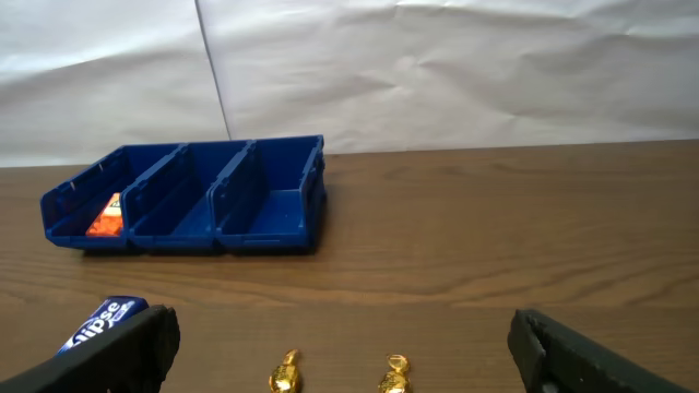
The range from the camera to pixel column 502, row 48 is 507 mm.
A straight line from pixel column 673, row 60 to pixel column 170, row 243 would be 698 mm long.
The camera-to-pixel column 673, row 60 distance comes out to 497 mm.
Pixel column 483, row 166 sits 535 mm from the camera.
